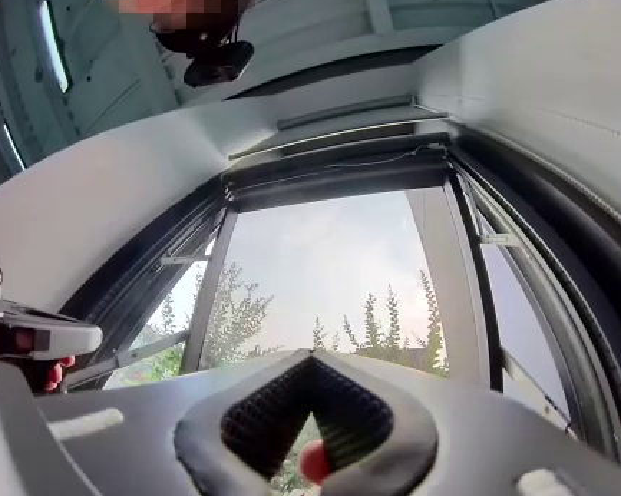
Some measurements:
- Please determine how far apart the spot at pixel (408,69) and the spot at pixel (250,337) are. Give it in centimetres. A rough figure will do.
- Roughly 133 centimetres in a straight line.
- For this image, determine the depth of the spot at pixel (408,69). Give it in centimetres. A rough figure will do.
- Its depth is about 86 centimetres.
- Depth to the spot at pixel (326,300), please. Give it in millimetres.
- Depth: 480 millimetres.
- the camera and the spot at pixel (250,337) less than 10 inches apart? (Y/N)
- N
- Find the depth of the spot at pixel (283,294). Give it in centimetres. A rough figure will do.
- The depth is 52 centimetres.
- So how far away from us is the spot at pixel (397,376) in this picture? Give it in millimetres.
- The camera is 79 millimetres from the spot at pixel (397,376).
